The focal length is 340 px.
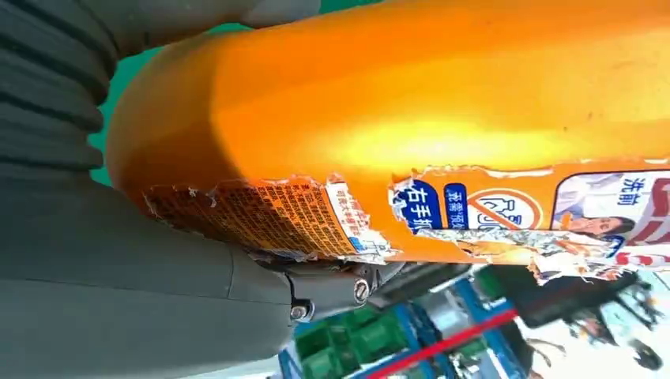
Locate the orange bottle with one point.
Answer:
(442, 134)

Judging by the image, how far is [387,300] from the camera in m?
0.78
